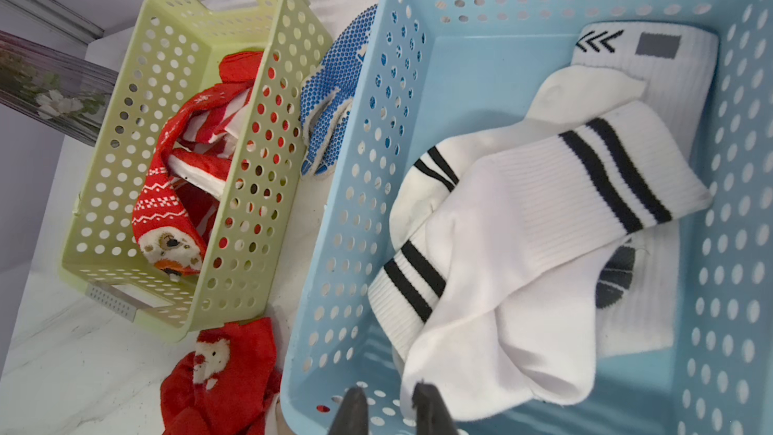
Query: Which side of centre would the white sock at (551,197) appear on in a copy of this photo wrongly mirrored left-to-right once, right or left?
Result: Left.
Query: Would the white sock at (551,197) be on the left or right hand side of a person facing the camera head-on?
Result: Left.
